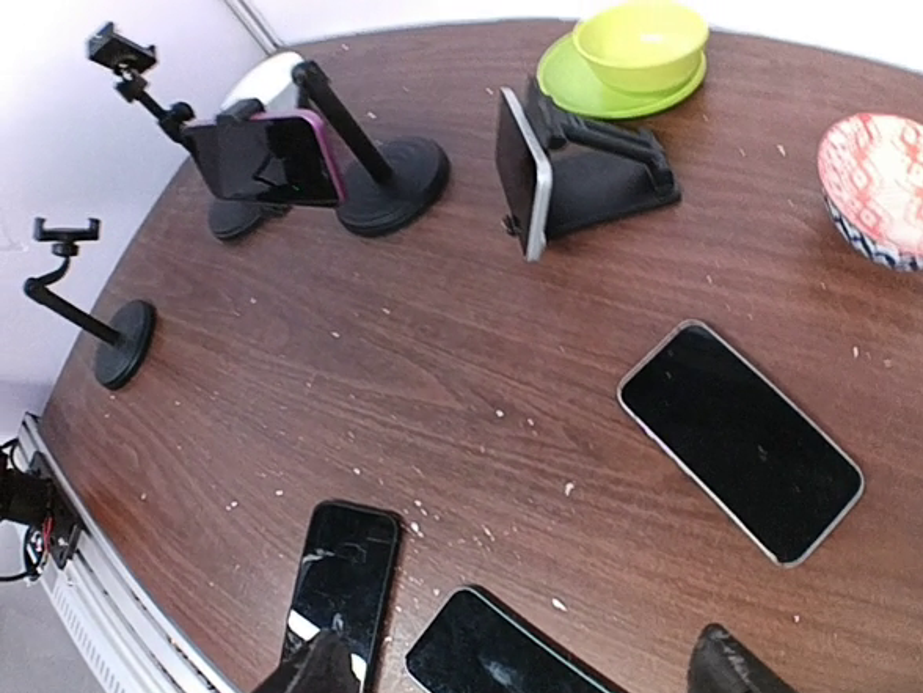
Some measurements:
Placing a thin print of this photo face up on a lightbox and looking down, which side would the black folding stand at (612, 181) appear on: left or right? right
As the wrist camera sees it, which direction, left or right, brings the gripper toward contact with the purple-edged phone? left
